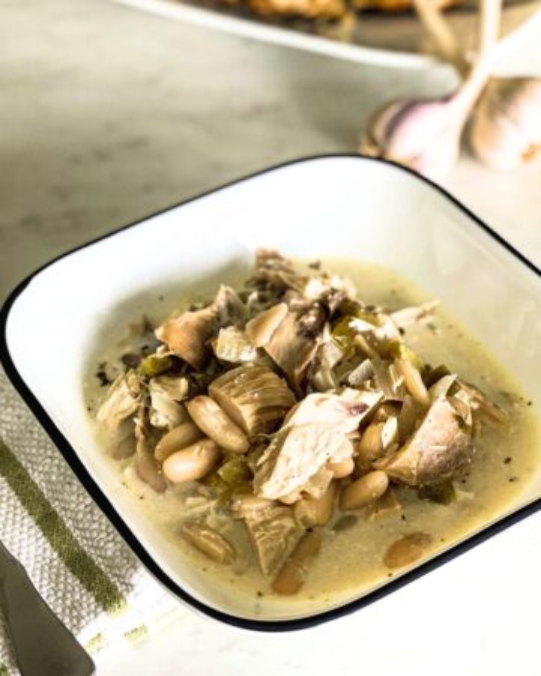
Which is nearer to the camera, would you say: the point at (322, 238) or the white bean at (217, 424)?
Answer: the white bean at (217, 424)
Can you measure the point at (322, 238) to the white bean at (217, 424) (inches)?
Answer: 4.0 in
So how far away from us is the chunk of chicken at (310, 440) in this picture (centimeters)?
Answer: 39.8 cm
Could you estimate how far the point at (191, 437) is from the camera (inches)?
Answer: 16.3 in
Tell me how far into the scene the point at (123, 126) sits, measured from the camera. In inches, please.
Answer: 22.4 in
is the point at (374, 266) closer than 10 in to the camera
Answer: no
